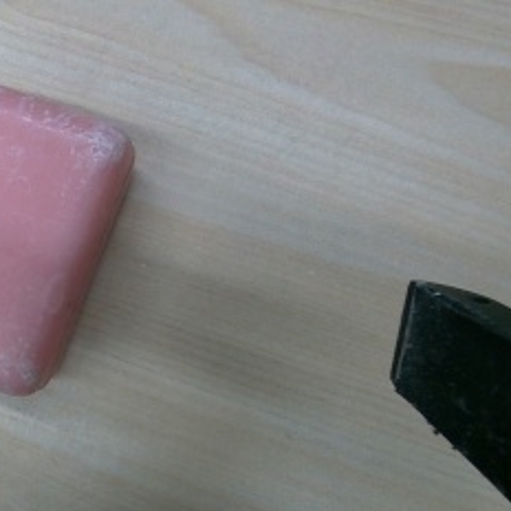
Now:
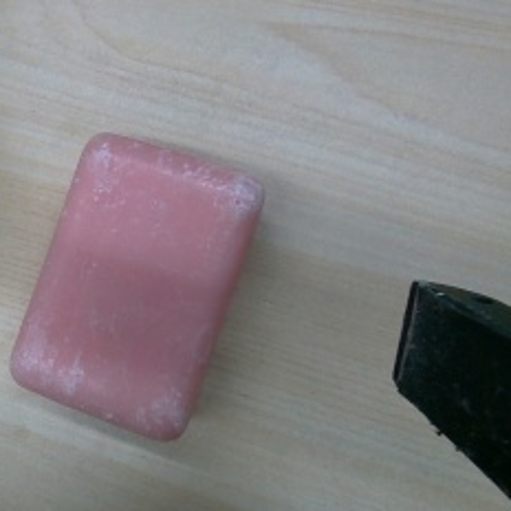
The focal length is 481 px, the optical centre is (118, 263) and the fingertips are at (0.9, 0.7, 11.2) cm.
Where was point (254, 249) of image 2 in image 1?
[132, 209]
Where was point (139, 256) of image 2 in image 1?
out of view
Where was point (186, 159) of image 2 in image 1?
[48, 106]
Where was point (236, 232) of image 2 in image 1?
[93, 181]
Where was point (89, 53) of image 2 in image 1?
out of view
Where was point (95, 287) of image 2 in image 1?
out of view
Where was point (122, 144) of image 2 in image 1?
out of view
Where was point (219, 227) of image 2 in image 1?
[75, 175]
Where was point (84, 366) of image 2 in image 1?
out of view
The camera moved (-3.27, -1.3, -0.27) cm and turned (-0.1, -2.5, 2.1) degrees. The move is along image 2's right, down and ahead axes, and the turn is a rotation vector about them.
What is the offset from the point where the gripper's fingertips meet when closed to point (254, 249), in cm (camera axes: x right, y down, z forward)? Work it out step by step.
Match in image 1: (132, 209)
Lens distortion: small
With the camera's turn undone = (132, 209) rotated by (0.1, 2.5, -2.1) degrees = (151, 207)
Disparity in x = 151 − 254 = -103 px
Pixels from centre = 151 − 118 = 33 px
Depth = (focal length × move right − pixels from centre × move ahead) ÷ disparity = (481 × (-3.27) − 33 × (-0.27)) ÷ (-103) = (-1572.87 − (-8.91)) ÷ (-103) = -1563.96 ÷ (-103) = 15.2 cm
Right of the camera = (x − centre x) × depth ÷ focal length = (254 − 118) × 15.2 ÷ 481 = 4.3 cm
Down from the camera = (y − centre y) × depth ÷ focal length = (249 − 263) × 15.2 ÷ 481 = -0.4 cm
Offset = (right, down, depth) − fingertips = (4.3, -0.4, 15.2) − (0.9, 0.7, 11.2) = (3.4, -1.1, 4.0) cm
Between the fingers? no
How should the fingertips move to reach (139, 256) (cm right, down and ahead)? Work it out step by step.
Match in image 1: out of view, so can't triangulate
Depth by eye ≈ 12.8 cm
Right of the camera = (x − centre x) × depth ÷ focal length = (139 − 118) × 12.8 ÷ 481 = 0.6 cm
Down from the camera = (y − centre y) × depth ÷ focal length = (256 − 263) × 12.8 ÷ 481 = -0.2 cm
Offset = (right, down, depth) − fingertips = (0.6, -0.2, 12.8) − (0.9, 0.7, 11.2) = (-0.3, -0.9, 1.6) cm
Between the fingers? no
